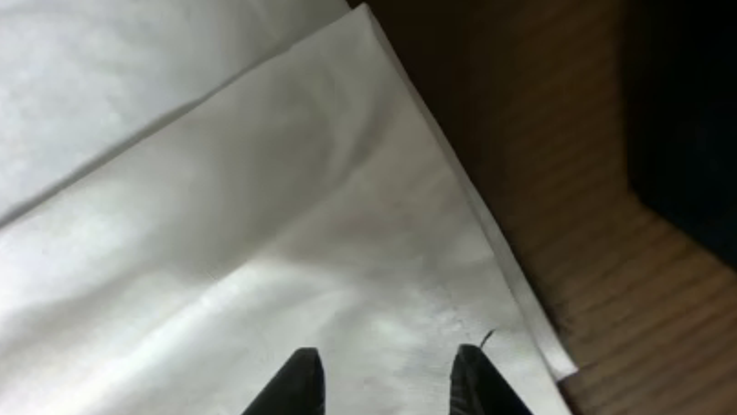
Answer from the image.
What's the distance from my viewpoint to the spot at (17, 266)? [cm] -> 14.9 cm
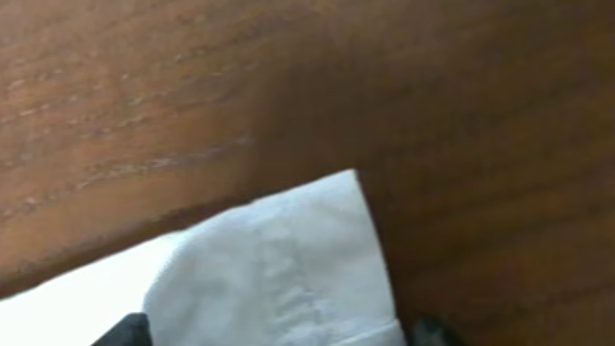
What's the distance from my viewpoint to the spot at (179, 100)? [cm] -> 11.1 cm
